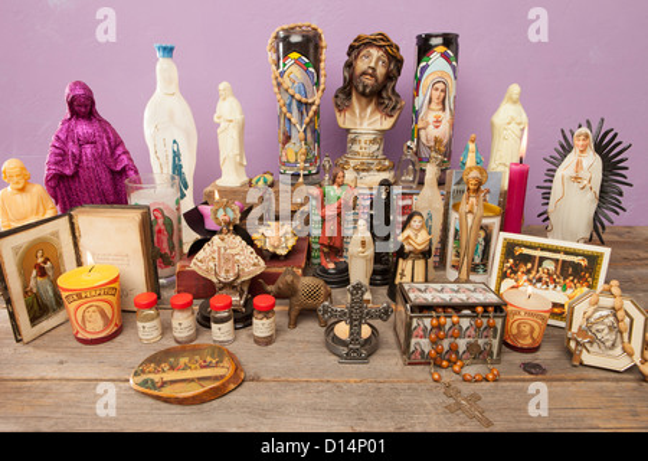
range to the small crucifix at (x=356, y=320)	54.7 cm
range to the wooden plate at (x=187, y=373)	51.3 cm
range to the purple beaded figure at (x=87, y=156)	71.3 cm
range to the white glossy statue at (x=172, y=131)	76.2 cm
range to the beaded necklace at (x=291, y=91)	75.7 cm
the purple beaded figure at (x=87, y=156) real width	11.1 cm
